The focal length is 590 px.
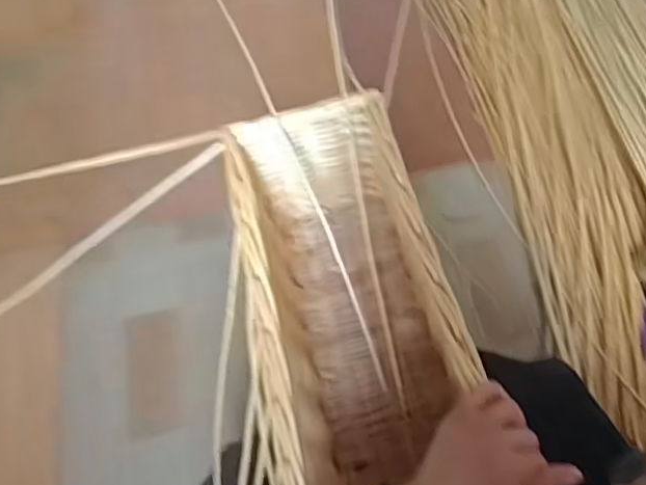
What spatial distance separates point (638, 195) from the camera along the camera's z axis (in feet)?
3.50

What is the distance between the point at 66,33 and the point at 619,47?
4.478 feet

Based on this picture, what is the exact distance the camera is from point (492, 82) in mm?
1334

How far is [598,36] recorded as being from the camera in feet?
4.19

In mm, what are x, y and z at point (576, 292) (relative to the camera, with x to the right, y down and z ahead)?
(461, 90, 1013)

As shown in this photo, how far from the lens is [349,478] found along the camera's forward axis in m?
0.65

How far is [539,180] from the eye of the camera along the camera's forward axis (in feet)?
3.81

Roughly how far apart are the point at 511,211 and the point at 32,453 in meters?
0.92

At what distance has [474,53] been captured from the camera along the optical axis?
4.597 ft

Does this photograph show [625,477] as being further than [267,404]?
No

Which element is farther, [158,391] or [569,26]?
[569,26]

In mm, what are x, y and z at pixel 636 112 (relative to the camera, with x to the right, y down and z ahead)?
(638, -264, 1103)

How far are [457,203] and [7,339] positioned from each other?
2.650 ft

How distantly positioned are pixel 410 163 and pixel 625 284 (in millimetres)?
529

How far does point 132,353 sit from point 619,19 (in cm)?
124.3

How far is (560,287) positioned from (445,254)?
0.23 m

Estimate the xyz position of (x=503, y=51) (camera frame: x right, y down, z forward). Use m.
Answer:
(0.446, -0.470, 1.377)

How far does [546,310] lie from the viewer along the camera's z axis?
3.377 feet

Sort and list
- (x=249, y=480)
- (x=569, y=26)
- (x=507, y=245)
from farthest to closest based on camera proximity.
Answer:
(x=569, y=26) → (x=507, y=245) → (x=249, y=480)

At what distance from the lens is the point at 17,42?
1.62m

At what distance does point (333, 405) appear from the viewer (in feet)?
2.29

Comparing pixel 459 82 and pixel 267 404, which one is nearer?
pixel 267 404

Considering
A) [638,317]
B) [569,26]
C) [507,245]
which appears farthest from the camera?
[569,26]
